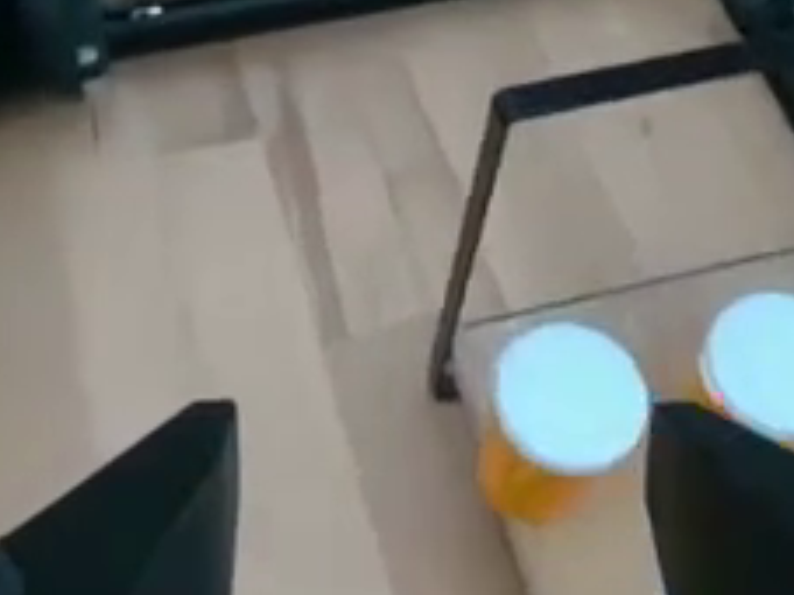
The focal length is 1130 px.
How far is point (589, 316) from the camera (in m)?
0.424
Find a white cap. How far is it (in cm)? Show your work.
Location: (568, 383)
Endpoints: (494, 399), (648, 399)
Apparent span = 648 - 494 = 154 px
True span ≈ 4.6 cm
Distance = focal length × true span / apparent span = 1130 × 4.6 / 154 = 33.8 cm
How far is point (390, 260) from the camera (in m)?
0.485
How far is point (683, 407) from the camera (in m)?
0.103
